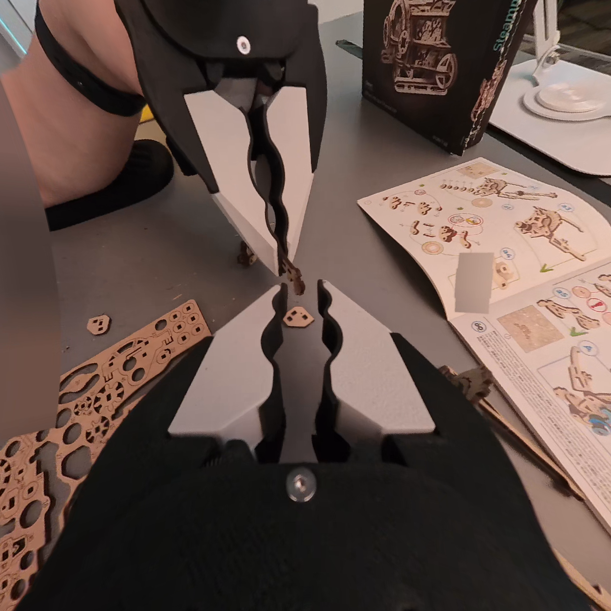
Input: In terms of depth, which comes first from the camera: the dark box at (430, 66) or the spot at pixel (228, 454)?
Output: the spot at pixel (228, 454)
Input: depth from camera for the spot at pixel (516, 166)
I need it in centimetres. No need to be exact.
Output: roughly 25 cm
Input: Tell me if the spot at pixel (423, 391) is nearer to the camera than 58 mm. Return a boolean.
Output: false
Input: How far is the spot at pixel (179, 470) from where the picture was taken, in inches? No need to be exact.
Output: roughly 2 in
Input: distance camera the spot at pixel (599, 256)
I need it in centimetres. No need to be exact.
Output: roughly 19 cm
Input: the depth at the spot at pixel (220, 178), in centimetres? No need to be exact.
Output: roughly 13 cm
